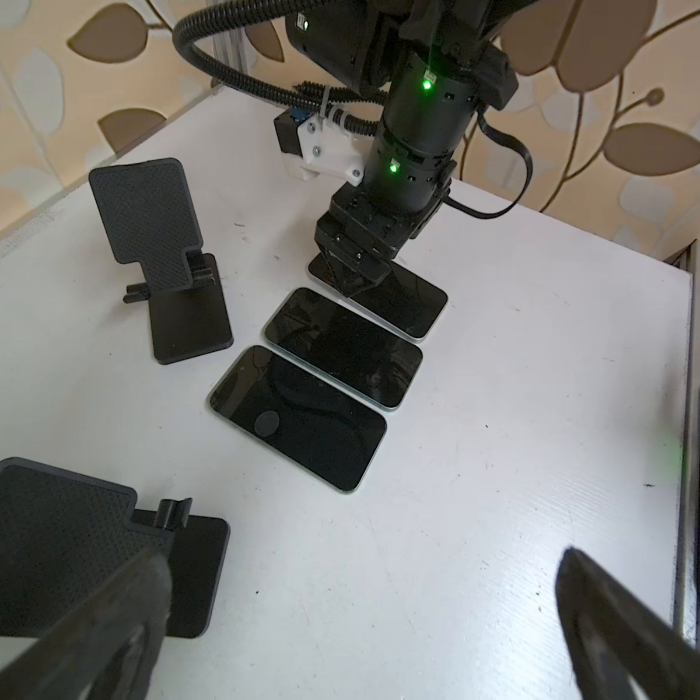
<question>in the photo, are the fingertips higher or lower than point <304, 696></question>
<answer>Higher.</answer>
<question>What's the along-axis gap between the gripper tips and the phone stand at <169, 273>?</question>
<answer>26.1 cm forward.</answer>
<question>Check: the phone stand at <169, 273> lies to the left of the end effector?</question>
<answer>yes</answer>
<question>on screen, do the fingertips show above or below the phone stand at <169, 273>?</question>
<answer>Below.</answer>
